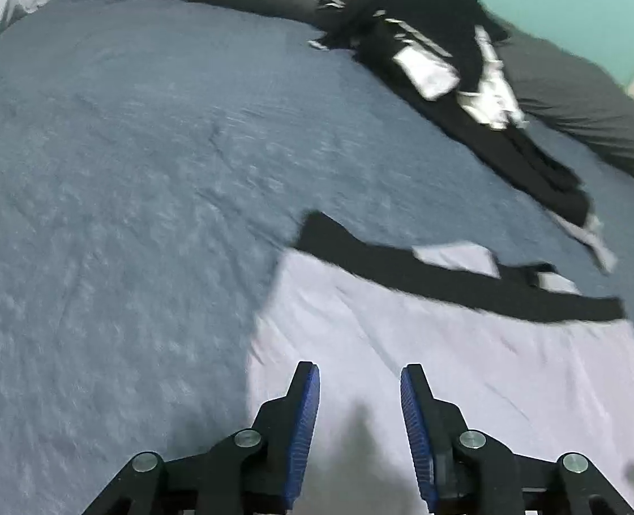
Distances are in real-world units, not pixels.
the spot at pixel (312, 114) to the spot at pixel (218, 274) dist: 10 inches
farther from camera (the spot at pixel (218, 274) vs the spot at pixel (312, 114)): The spot at pixel (312, 114)
the spot at pixel (189, 275) vs the spot at pixel (455, 441) depth delta: 7 inches
depth gap the spot at pixel (409, 96) vs the spot at pixel (206, 281): 11 inches
the spot at pixel (84, 325) camera distance: 8 inches
the spot at pixel (409, 96) / the spot at pixel (206, 281) distance: 18 inches
